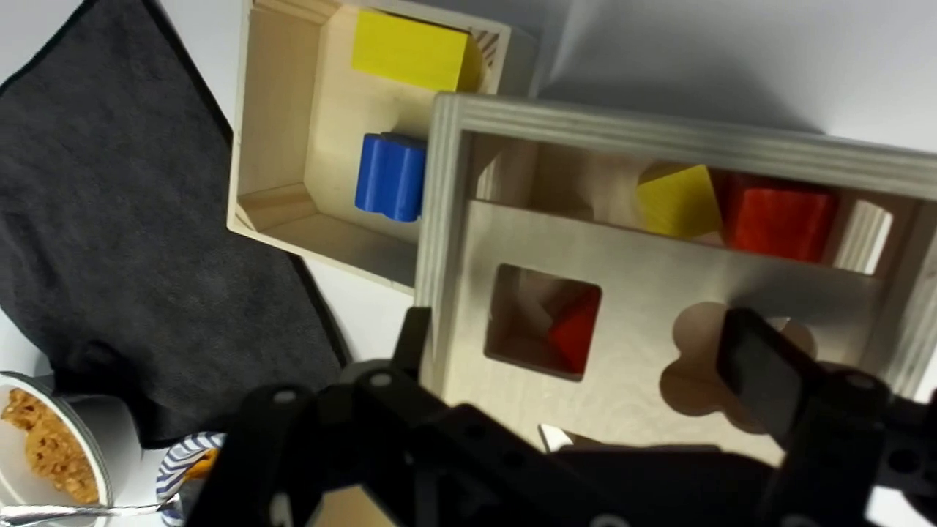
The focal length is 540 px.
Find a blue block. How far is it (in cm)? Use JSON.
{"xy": [388, 180], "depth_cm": 28.8}
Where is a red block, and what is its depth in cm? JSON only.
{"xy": [782, 219], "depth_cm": 20.1}
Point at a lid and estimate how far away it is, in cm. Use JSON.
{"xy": [629, 307], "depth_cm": 17.4}
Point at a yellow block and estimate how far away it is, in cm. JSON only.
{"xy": [681, 200], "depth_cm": 23.8}
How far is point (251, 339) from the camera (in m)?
0.391
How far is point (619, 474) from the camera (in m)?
0.090
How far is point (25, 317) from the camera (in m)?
0.454
